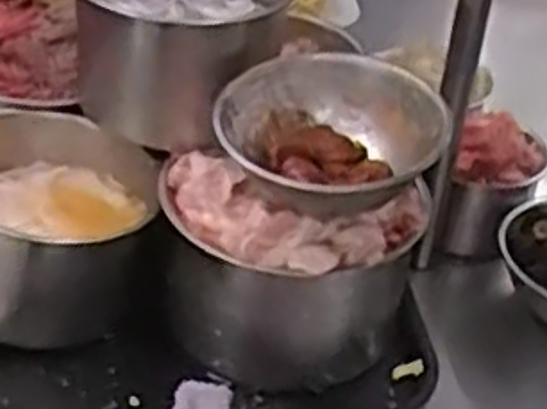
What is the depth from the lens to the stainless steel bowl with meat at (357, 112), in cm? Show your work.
Edge pixels: (213, 133), (450, 133)
True size across the view ~ 16.4 cm
Size in pixels = 450 - 213 = 237 px
Focal length ~ 1070 px
Distance from the camera = focal length * true size / size in pixels = 1070 * 16.4 / 237 = 74.0 cm
